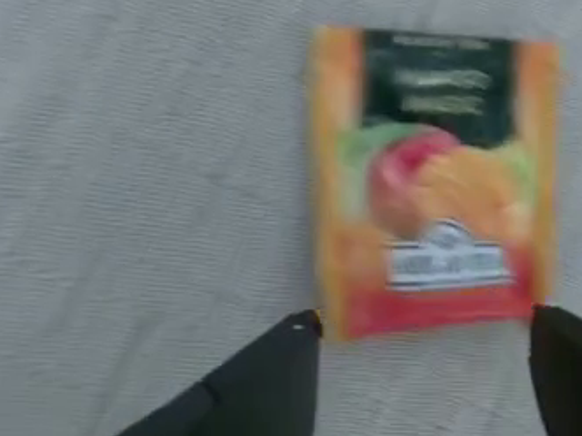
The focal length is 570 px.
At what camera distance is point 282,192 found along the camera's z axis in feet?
0.435

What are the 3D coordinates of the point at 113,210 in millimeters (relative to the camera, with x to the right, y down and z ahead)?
(-37, -2, 126)

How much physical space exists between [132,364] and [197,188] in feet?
0.132

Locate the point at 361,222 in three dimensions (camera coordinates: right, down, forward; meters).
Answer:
(0.016, 0.001, 0.131)

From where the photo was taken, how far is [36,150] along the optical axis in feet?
0.406

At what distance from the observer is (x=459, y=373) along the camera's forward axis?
141 mm

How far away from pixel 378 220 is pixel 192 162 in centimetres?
4.4

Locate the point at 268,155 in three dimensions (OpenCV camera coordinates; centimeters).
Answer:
(-0.5, -1.4, 13.2)

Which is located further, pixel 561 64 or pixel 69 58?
pixel 561 64

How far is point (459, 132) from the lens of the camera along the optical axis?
0.441ft

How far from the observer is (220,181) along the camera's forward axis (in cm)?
13.0

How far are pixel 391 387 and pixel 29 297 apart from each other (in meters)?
0.083

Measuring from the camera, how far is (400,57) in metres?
0.134

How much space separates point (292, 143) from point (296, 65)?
0.018 meters

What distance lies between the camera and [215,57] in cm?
13.0

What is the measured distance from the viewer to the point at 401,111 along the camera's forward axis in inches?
5.23

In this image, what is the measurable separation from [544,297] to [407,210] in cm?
4.5

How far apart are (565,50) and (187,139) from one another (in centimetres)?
10.2

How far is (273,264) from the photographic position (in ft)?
0.434
